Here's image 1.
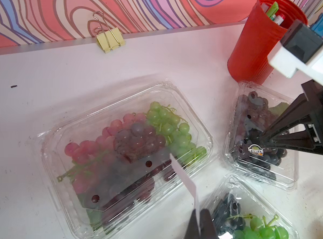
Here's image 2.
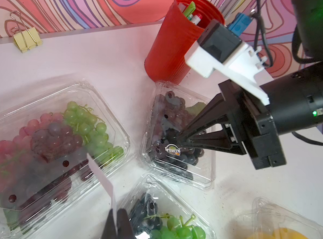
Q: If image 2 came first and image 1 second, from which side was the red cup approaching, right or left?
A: left
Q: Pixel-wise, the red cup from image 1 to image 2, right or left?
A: left
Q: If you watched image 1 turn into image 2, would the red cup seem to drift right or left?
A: left
